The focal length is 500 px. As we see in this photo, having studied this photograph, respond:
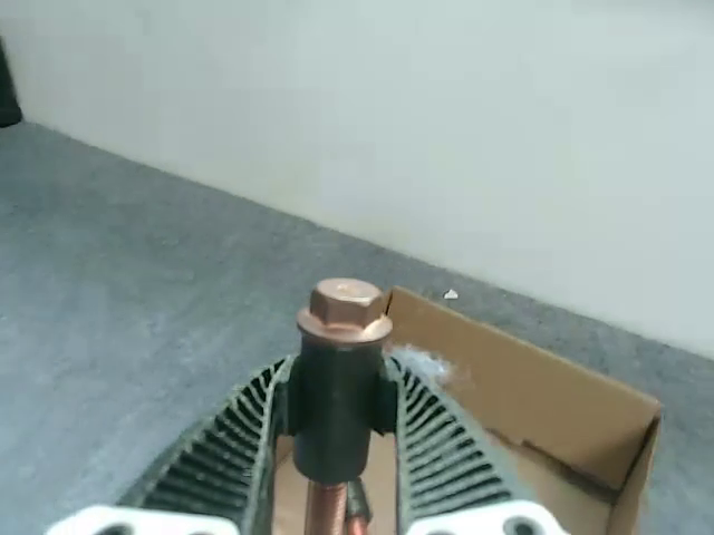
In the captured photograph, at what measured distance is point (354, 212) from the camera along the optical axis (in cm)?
44.8

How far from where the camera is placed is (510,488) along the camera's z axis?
80 millimetres

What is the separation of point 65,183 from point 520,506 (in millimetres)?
548

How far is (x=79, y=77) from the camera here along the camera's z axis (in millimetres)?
537

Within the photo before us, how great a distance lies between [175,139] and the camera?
512 mm

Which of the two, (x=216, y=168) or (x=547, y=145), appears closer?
(x=547, y=145)

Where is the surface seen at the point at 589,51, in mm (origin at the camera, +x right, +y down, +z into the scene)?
(134, -131, 307)

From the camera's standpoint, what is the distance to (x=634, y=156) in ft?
1.055

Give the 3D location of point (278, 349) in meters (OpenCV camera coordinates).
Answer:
(-0.061, 0.054, 0.335)

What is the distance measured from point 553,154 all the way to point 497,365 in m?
0.157

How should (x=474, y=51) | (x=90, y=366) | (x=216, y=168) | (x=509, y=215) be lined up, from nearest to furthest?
(x=90, y=366) → (x=474, y=51) → (x=509, y=215) → (x=216, y=168)

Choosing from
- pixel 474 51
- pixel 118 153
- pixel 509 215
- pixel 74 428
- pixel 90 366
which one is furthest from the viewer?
pixel 118 153

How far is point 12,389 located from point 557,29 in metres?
0.390

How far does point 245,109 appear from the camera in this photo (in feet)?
1.482

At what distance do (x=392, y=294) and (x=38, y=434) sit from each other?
0.209m

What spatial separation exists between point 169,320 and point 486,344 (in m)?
0.217

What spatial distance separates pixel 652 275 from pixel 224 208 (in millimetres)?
363

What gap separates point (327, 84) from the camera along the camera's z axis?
0.401 m

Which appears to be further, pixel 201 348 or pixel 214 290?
pixel 214 290

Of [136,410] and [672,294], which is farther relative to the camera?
[672,294]

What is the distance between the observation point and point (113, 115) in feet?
1.772

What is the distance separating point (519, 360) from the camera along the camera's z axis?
27.3 cm

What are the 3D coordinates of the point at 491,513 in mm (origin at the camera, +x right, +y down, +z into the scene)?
(17, 35, 72)
